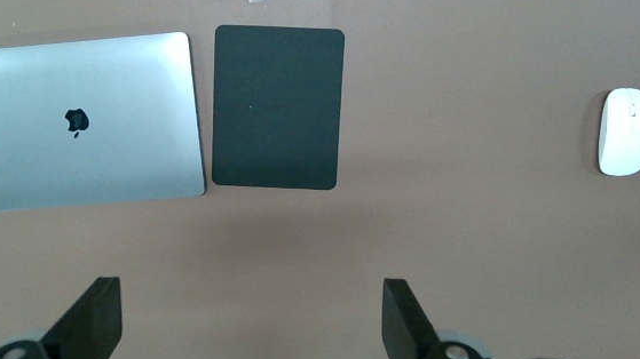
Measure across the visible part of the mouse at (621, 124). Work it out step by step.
True size ≈ 11.1 cm
Edge pixels: (621, 88), (621, 175)
Size in pixels = 175 - 88 = 87 px
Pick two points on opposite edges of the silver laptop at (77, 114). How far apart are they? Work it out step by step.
True size ≈ 20.8 cm
Edge pixels: (71, 43), (86, 202)
Size in pixels = sqrt((86 - 71)^2 + (202 - 43)^2) = 160 px
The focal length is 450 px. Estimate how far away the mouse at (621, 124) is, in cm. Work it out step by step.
Distance = focal length * true size / size in pixels = 450 * 11.1 / 87 = 57.4 cm
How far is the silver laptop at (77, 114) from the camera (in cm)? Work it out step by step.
Distance = focal length * true size / size in pixels = 450 * 20.8 / 160 = 58.5 cm
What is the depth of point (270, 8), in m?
0.56
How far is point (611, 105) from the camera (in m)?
0.55
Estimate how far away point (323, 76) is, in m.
0.56
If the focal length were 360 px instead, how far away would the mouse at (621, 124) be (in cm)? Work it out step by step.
Distance = focal length * true size / size in pixels = 360 * 11.1 / 87 = 45.9 cm
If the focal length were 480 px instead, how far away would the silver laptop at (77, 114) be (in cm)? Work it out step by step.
Distance = focal length * true size / size in pixels = 480 * 20.8 / 160 = 62.4 cm
